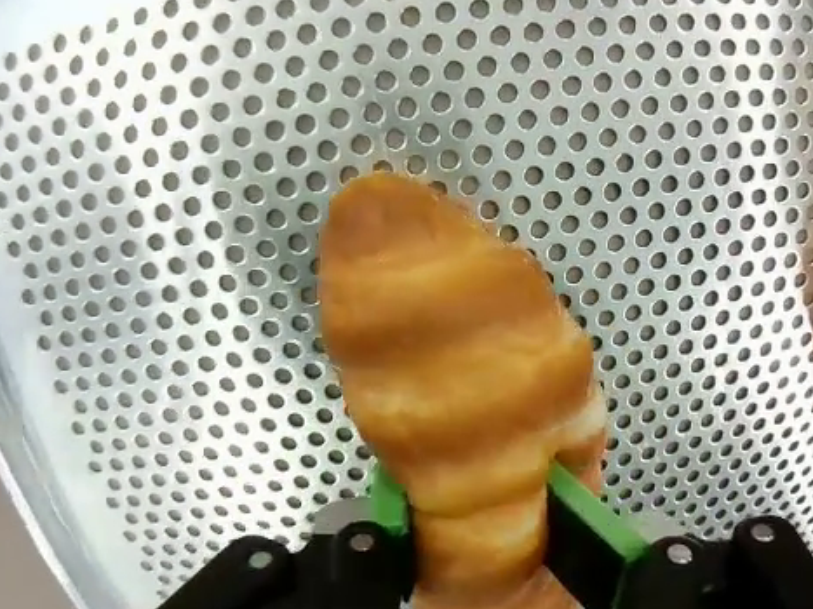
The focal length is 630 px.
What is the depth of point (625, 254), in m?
0.164
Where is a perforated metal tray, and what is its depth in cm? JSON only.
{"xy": [664, 66], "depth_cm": 14.9}
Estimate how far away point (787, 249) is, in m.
0.171
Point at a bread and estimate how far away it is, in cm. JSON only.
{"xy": [462, 361], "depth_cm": 11.4}
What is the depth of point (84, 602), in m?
0.171
